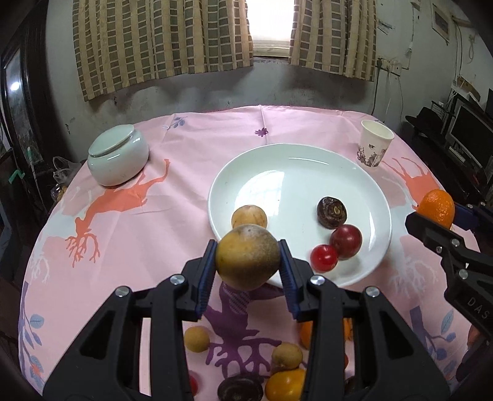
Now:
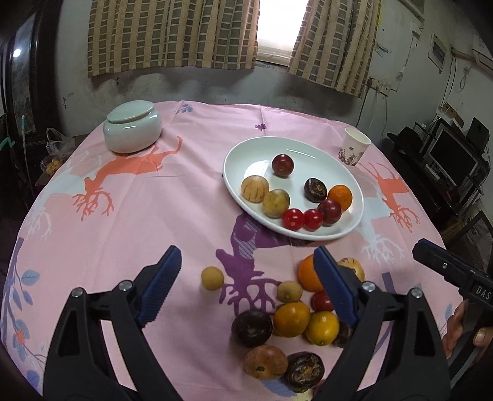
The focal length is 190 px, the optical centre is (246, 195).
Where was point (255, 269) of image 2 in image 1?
[248, 327]
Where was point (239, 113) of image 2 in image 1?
[237, 119]
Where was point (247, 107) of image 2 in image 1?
[246, 110]
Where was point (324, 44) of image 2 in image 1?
[323, 27]
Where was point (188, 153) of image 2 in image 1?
[176, 179]
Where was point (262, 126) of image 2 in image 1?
[264, 131]
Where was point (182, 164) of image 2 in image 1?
[168, 194]
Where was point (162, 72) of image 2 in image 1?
[157, 84]
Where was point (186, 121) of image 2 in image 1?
[177, 138]
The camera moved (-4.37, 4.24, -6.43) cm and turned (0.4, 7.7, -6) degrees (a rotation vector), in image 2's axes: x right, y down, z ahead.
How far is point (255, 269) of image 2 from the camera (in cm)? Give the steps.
In image 1: (248, 327)
Lens distortion: too large to triangulate
Estimated depth ≈ 21.9 cm
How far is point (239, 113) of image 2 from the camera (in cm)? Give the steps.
In image 1: (237, 119)
Lens distortion: too large to triangulate
Estimated depth ≈ 51.6 cm
